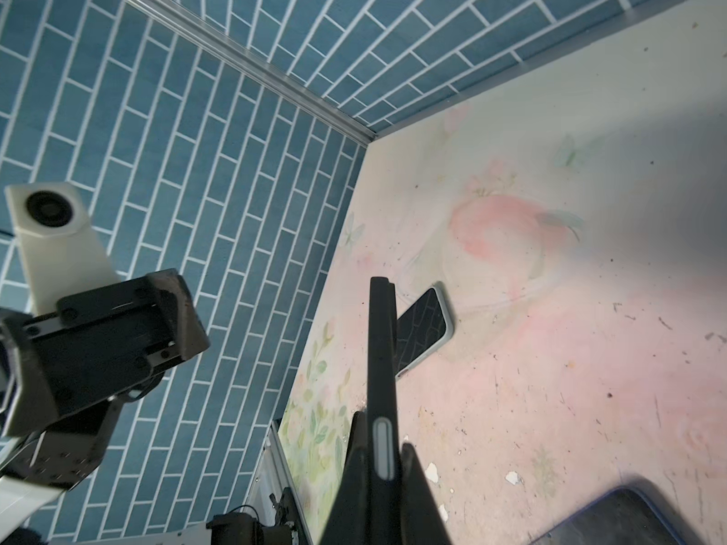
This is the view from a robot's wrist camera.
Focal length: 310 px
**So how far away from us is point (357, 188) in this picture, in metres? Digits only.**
0.739

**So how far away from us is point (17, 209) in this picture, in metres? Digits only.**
0.188

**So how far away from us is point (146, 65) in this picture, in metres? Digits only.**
0.604

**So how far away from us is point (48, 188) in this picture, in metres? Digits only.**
0.196

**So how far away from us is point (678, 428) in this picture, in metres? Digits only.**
0.180

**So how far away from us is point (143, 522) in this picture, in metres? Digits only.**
0.708

